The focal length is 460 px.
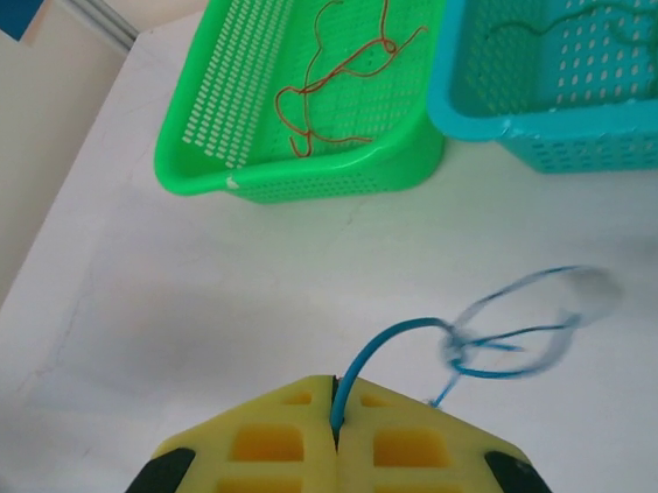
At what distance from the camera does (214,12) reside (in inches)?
17.85

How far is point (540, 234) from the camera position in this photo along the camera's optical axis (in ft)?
0.969

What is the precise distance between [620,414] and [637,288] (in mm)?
70

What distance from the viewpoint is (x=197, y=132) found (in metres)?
0.426

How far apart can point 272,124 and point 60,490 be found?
1.356ft

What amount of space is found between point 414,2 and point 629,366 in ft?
1.207

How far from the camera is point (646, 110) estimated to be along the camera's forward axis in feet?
0.613

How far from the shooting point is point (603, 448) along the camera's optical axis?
0.237 metres

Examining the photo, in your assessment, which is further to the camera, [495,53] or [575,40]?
[575,40]

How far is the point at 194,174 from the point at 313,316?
0.540ft

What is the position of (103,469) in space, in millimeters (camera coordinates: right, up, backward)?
(-207, -204, -423)

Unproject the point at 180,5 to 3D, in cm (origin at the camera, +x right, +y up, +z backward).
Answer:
(-23.6, 38.4, -71.6)

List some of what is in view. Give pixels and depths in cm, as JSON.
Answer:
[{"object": "green basket", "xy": [242, 84], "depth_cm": 46.7}]

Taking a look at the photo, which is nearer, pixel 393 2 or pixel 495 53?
pixel 495 53

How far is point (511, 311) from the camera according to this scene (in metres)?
0.287

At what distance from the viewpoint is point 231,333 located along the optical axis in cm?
40.4

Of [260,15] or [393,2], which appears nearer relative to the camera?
[393,2]

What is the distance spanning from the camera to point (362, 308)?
34.5 centimetres
